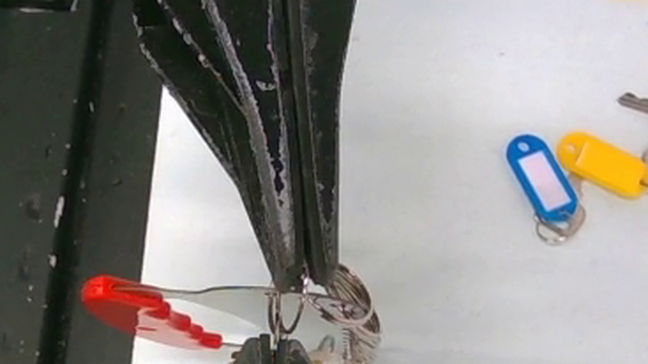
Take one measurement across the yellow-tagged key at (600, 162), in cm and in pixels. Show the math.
True span ≈ 4.8 cm
Edge pixels: (558, 143), (647, 184)
Span in the image = √((647 − 558)² + (184 − 143)²) = 98 px
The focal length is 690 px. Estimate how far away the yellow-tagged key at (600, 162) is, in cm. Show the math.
Distance = focal length × true span ÷ span in the image = 690 × 4.8 ÷ 98 = 33.8 cm
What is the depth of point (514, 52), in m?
0.364
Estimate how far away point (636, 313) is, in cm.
33.5
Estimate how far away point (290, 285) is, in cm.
15.6
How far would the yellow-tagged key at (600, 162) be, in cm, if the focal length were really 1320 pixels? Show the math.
Distance = focal length × true span ÷ span in the image = 1320 × 4.8 ÷ 98 = 64.7 cm
